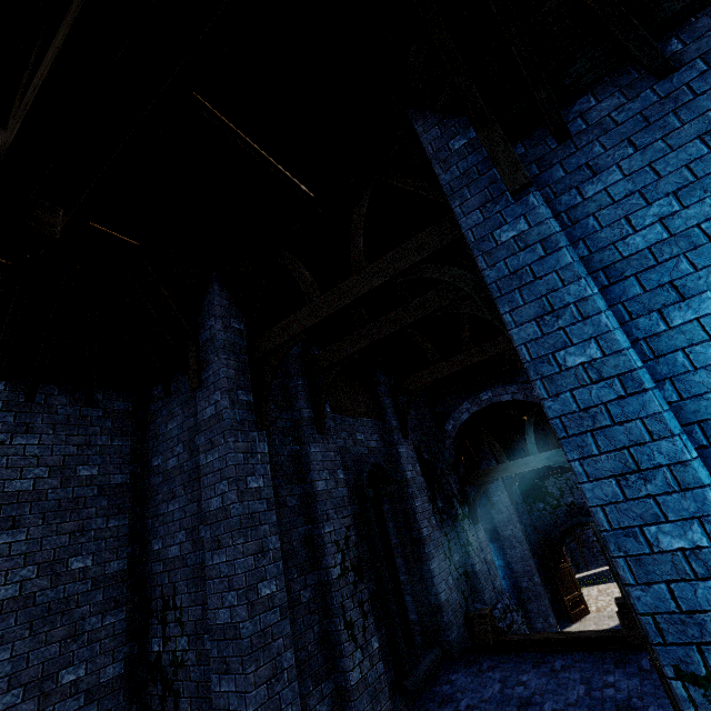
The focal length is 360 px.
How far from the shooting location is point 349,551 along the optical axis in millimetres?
6848

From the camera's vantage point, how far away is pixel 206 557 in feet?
17.7

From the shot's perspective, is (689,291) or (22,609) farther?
(22,609)

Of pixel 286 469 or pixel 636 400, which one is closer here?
pixel 636 400

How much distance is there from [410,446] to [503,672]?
534 cm

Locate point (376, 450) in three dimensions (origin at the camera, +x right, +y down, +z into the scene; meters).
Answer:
(0.56, 2.59, 9.69)

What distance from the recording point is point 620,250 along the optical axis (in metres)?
3.42

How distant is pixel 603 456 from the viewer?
2.92m

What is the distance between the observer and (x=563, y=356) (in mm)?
3242

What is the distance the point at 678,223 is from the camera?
10.5 feet

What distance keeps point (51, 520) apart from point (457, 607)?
9195mm

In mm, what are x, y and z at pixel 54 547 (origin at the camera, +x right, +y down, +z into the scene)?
(-5055, 3224, 5980)

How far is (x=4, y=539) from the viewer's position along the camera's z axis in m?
5.55

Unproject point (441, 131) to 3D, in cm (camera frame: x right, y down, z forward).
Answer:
(111, -288, 457)

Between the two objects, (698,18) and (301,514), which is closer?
(698,18)

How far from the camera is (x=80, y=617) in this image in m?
5.88

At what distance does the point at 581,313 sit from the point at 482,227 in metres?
1.43

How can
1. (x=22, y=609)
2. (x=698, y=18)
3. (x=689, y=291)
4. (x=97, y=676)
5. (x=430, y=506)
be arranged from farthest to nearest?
(x=430, y=506) → (x=97, y=676) → (x=22, y=609) → (x=698, y=18) → (x=689, y=291)

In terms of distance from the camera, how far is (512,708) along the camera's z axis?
613 cm

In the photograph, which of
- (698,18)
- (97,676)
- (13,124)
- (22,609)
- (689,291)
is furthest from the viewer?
(97,676)

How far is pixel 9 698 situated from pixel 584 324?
344 inches

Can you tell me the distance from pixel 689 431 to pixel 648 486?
61cm

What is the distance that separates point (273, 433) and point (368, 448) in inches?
130
